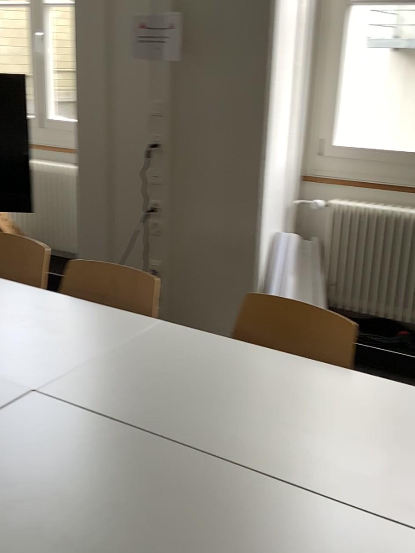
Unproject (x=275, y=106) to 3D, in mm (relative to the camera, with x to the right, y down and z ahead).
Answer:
(337, -853, 3526)

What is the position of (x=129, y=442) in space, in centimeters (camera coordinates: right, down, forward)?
(-18, 38, 159)

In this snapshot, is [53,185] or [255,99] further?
[53,185]

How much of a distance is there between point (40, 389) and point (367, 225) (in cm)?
240

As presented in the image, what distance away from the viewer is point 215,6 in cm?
345

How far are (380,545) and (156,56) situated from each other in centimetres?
279

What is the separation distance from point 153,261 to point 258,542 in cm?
272

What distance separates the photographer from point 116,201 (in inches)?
157

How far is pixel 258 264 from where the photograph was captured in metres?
3.73

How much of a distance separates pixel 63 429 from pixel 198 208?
227cm

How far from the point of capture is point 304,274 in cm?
389

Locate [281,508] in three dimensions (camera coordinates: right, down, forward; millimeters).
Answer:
(144, 453, 1388)

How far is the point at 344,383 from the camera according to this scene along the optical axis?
191 centimetres

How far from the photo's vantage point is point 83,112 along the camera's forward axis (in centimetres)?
390

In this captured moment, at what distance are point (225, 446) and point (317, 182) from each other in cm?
258

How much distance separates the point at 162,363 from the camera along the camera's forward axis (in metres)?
1.99

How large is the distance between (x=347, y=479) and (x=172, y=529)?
1.31 feet

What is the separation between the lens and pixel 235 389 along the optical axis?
1.86m

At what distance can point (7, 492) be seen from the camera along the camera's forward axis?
1.38 metres
